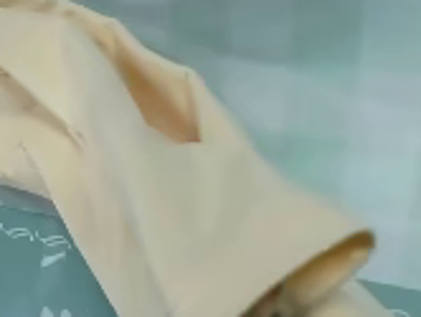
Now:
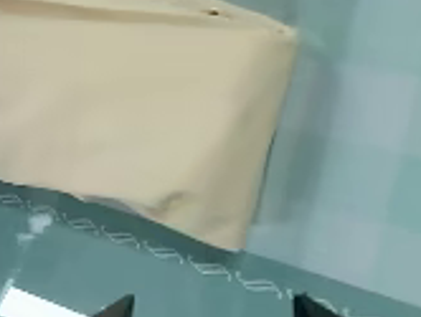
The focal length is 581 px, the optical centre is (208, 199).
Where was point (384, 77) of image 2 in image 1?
[263, 66]
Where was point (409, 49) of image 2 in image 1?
[280, 40]
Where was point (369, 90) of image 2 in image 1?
[252, 79]
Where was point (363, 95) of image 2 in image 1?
[248, 84]
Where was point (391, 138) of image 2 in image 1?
[275, 119]
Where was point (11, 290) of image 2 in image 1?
out of view
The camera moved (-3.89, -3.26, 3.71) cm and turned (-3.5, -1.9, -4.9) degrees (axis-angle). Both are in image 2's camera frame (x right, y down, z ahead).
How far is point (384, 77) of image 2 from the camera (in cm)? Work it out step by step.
Match in image 1: (263, 66)
Lens distortion: small
Without the rotation = (263, 66) rotated by (3.5, 1.9, 4.9) degrees = (296, 34)
Disparity in x = 296 - 384 = -88 px
Pixels from centre = 296 - 208 = 88 px
Depth = (focal length · move right - pixels from centre · move ahead) / disparity = (581 · (-3.89) - 88 · 3.71) / (-88) = (-2260.09 - 326.48) / (-88) = -2586.57 / (-88) = 29.4 cm
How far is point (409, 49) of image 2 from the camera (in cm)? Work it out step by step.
Match in image 1: (280, 40)
Lens distortion: small
Without the rotation = (280, 40) rotated by (3.5, 1.9, 4.9) degrees = (316, 8)
Disparity in x = 316 - 409 = -93 px
Pixels from centre = 316 - 208 = 108 px
Depth = (focal length · move right - pixels from centre · move ahead) / disparity = (581 · (-3.89) - 108 · 3.71) / (-93) = (-2260.09 - 400.68) / (-93) = -2660.77 / (-93) = 28.6 cm
